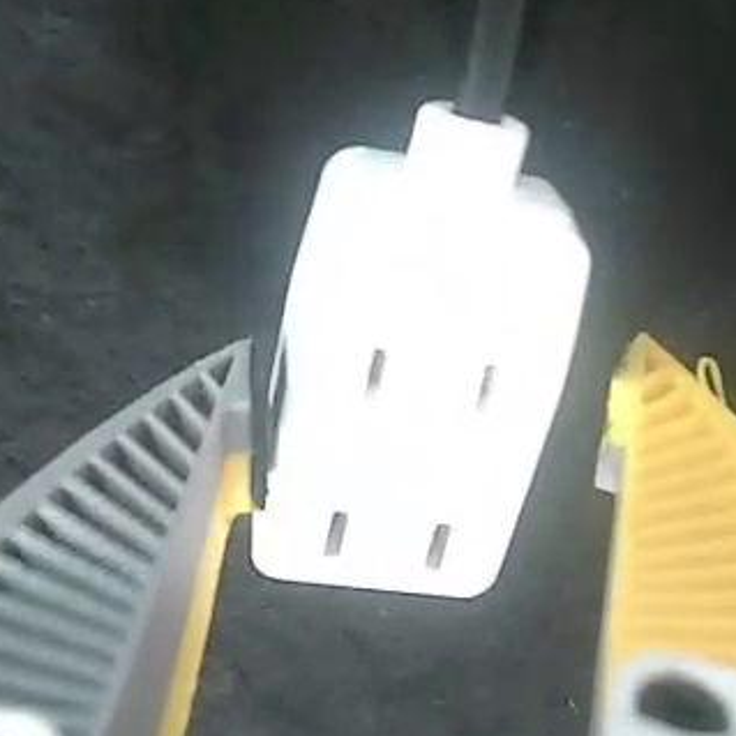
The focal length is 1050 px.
What's the actual width across the white socket at (425, 268)? Round it. Answer: 3 cm
How far does the white socket at (425, 268) extend at its longest? Round it. Answer: 6 cm
Estimate depth: the white socket at (425, 268). Round it. Answer: 11 cm
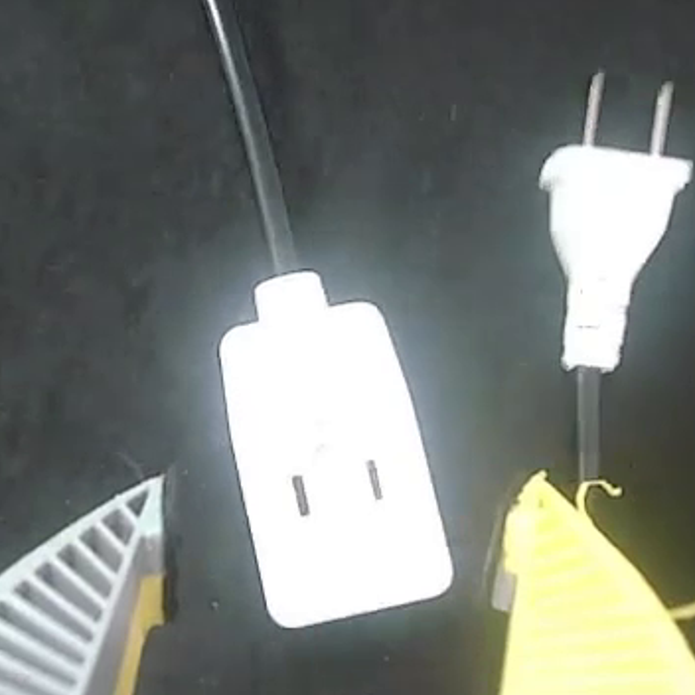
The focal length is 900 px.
What's the actual width across the white outlet socket at (332, 476)? Round it. Answer: 3 cm
How far does the white outlet socket at (332, 476) extend at its longest? Round it. Answer: 6 cm
Estimate depth: the loose white two-prong plug at (613, 233). Round it. Answer: 16 cm
